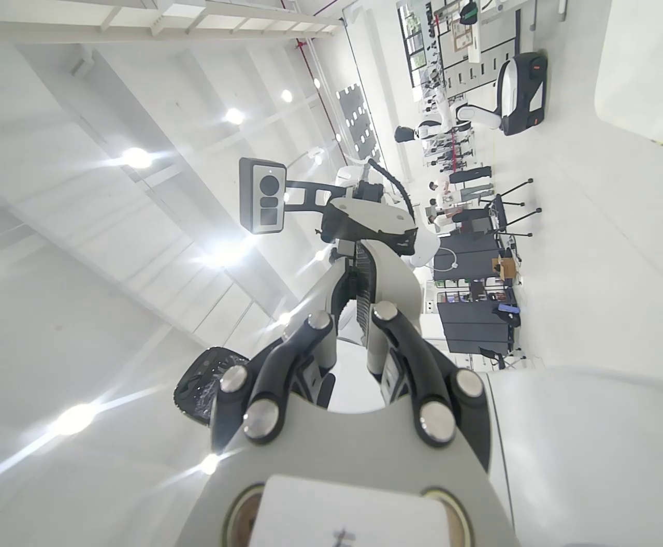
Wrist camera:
Prompt: Length of the straight line joining the surface at x=84, y=408 and the surface at x=270, y=305 (centimetres)? Just the number.
Response: 296

Prompt: what depth is the surface at x=86, y=125 at
Give it in centimetres. Just the number.
Response: 330

Prompt: Quick one: depth of the surface at x=114, y=363 (centimetres)? Just the number.
Response: 322

Prompt: What's the camera depth reading for the surface at x=270, y=305 (centimetres)? Just the number.
Response: 532

